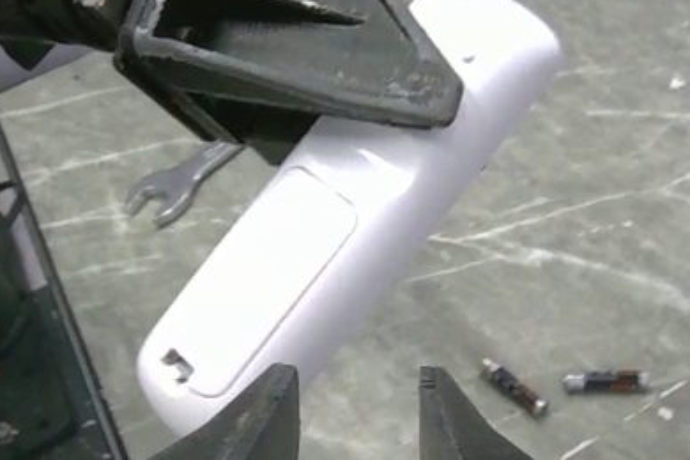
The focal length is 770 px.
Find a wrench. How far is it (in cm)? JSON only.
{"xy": [168, 184], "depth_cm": 53.5}
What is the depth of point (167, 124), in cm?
58.0
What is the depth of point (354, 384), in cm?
43.0
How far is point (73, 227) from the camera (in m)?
0.53
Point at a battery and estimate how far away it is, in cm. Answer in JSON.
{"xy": [503, 379], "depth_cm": 41.4}
